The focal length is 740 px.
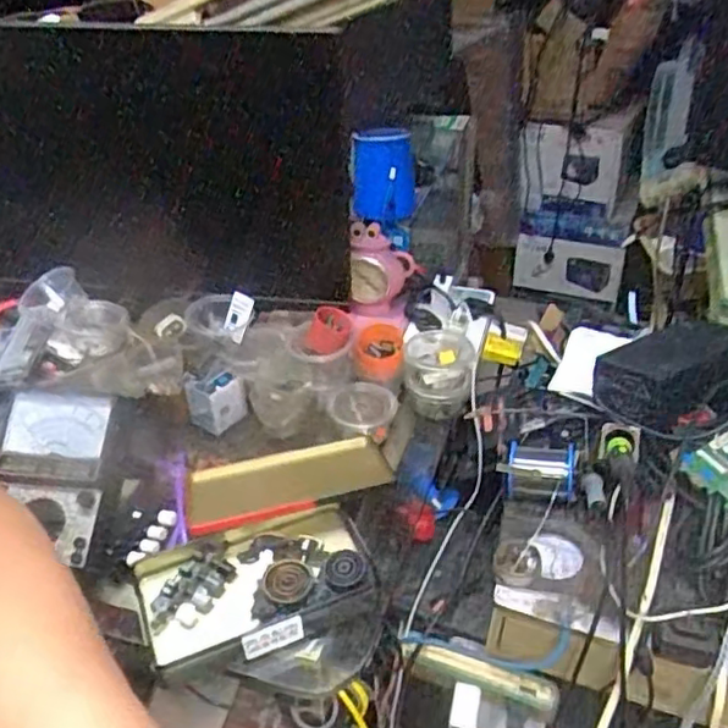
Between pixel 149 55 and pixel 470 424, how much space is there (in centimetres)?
56.0

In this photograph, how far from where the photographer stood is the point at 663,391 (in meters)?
0.792

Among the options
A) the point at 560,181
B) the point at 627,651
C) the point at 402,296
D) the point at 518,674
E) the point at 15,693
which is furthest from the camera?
the point at 560,181

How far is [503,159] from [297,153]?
1.115 meters

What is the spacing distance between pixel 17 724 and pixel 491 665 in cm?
57.3

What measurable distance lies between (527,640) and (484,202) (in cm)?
159.8

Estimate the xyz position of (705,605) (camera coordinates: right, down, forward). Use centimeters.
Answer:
(30.1, 21.3, 64.9)

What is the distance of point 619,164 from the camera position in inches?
96.04

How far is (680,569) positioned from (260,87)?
657mm

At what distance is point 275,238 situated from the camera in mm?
984

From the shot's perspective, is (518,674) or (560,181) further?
(560,181)

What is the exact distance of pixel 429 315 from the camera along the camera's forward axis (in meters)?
0.975

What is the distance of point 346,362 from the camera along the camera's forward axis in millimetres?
887

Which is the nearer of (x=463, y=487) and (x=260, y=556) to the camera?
(x=260, y=556)

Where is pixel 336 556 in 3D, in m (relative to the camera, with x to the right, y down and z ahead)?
(-0.025, 0.175, 0.668)

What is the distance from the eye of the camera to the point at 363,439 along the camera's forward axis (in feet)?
2.672

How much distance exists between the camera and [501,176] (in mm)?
2029

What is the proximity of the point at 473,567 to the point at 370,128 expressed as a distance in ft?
1.980

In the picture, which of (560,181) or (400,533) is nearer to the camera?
(400,533)

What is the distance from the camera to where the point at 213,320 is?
0.907m

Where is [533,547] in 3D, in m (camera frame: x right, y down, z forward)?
(0.171, 0.186, 0.744)

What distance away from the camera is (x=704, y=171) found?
52.36 inches

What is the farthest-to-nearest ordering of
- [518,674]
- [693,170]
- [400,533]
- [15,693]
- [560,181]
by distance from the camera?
[560,181]
[693,170]
[400,533]
[518,674]
[15,693]
